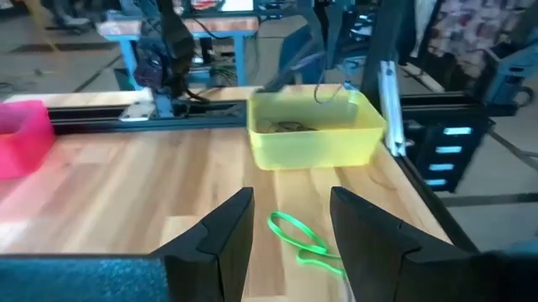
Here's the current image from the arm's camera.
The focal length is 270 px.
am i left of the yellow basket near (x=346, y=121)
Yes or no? yes
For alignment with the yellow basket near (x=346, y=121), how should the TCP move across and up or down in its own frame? Go 12.1 cm right and 5.5 cm down.
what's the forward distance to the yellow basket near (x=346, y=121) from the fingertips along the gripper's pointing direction Estimated 37.2 cm.
